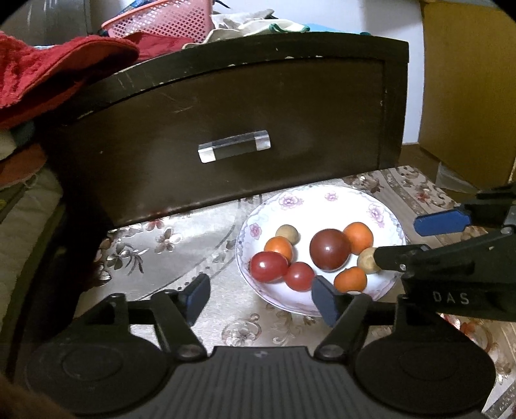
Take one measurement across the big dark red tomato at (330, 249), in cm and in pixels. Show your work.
Actual size: about 4.1 cm
Edge pixels: (311, 259), (349, 240)
Size in the image = sqrt((349 - 311)^2 + (259 - 240)^2) = 42 px
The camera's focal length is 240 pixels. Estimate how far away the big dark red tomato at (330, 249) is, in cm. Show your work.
Distance from the camera = focal length * actual size / size in the image = 240 * 4.1 / 42 = 23.4 cm
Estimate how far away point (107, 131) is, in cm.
24.6
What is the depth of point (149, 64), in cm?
20.6
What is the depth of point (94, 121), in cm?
23.2
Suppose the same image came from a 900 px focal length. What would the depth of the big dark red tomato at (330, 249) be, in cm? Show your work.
Distance from the camera = focal length * actual size / size in the image = 900 * 4.1 / 42 = 87.9 cm
